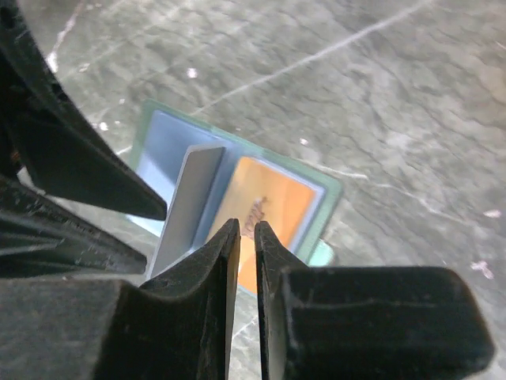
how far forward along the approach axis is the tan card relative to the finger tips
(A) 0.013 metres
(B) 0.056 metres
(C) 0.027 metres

(B) 0.056 metres

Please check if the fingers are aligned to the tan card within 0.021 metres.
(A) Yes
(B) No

(B) No

